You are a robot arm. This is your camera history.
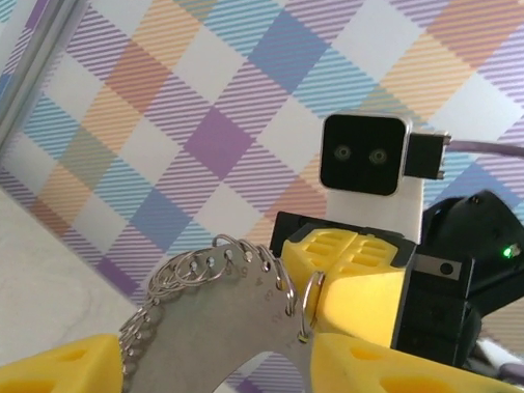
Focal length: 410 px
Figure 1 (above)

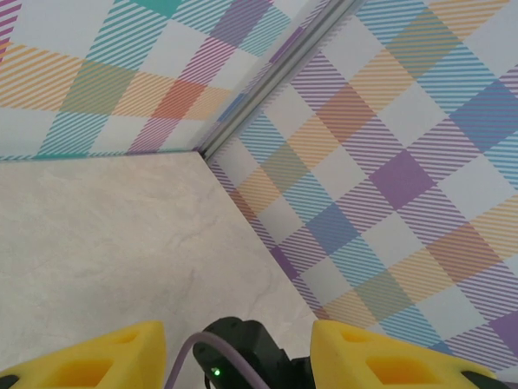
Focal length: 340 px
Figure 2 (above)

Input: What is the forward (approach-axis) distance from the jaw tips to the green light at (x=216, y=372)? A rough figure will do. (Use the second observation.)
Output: 14 cm
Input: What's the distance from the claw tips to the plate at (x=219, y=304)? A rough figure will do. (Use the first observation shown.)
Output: 7 cm
